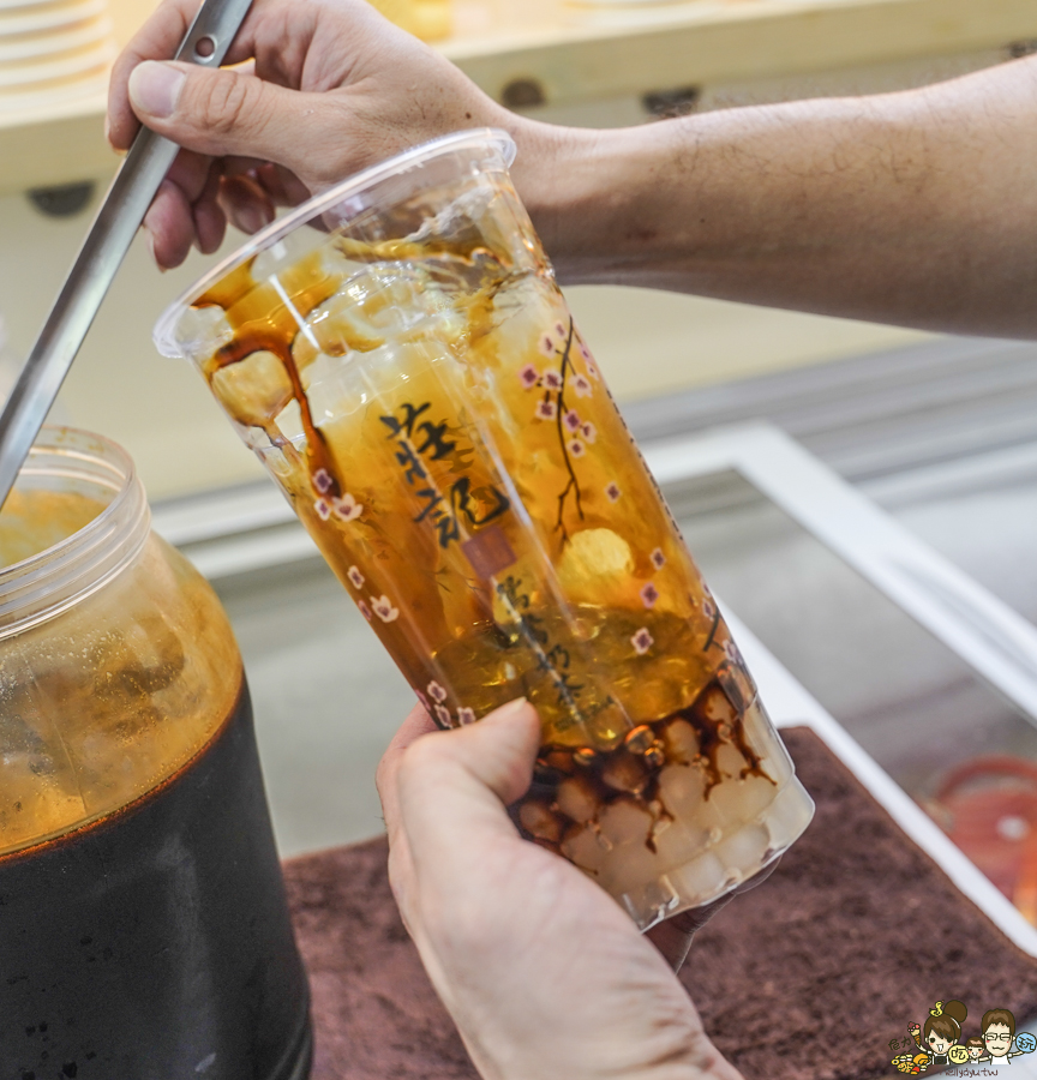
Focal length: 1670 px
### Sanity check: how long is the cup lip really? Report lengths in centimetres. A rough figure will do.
9 cm.

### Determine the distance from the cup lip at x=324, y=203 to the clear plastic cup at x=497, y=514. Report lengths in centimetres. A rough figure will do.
8 cm.

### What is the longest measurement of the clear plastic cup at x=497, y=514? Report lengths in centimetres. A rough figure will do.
19 cm.

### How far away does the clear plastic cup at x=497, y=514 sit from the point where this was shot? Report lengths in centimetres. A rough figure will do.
38 cm.

